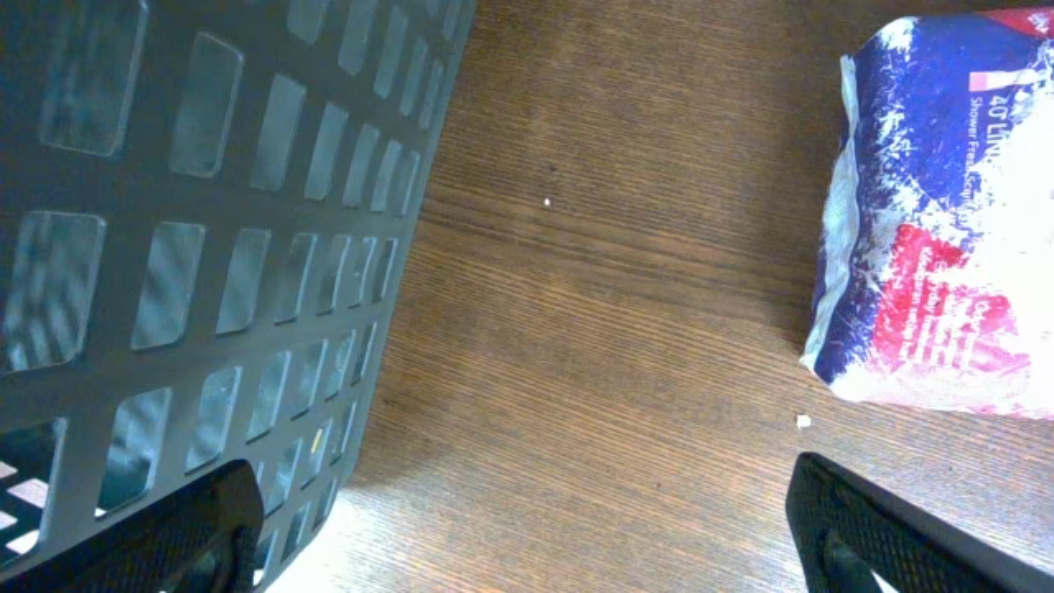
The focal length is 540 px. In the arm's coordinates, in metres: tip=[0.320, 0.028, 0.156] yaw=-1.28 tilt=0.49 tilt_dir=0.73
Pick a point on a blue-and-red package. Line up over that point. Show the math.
Blue-and-red package: pixel (931, 336)
Spot straight below the gripper: (604, 363)
Offset right in the image ≈ 0.112 m
Offset up in the image ≈ 0.021 m
Image right, in the arm's axes = (cos(yaw), sin(yaw)) = (cos(-1.28), sin(-1.28)) = (0.287, -0.958)
Image up, in the arm's axes = (-sin(yaw), cos(yaw)) = (0.958, 0.287)
Move = offset right · image right + offset up · image up = 0.112 · (0.287, -0.958) + 0.021 · (0.958, 0.287) = (0.052, -0.101) m
Target = tip + move = (0.320, 0.028) + (0.052, -0.101) = (0.372, -0.073) m
Distance to move = √(0.052² + (-0.101)²) = 0.114 m
Lined up to begin with (within 0.02 m)? 0.114 ≥ 0.02, so no
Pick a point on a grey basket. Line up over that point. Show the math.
Grey basket: pixel (221, 134)
Spot straight below the gripper: (604, 363)
Offset right in the image ≈ -0.067 m
Offset up in the image ≈ 0.068 m
Image right, in the arm's axes = (cos(yaw), sin(yaw)) = (cos(-1.28), sin(-1.28)) = (0.287, -0.958)
Image up, in the arm's axes = (-sin(yaw), cos(yaw)) = (0.958, 0.287)
Move = offset right · image right + offset up · image up = -0.067 · (0.287, -0.958) + 0.068 · (0.958, 0.287) = (0.046, 0.084) m
Target = tip + move = (0.320, 0.028) + (0.046, 0.084) = (0.366, 0.112) m
Distance to move = √(0.046² + 0.084²) = 0.096 m
Lined up to begin with (within 0.02 m)? 0.096 ≥ 0.02, so no
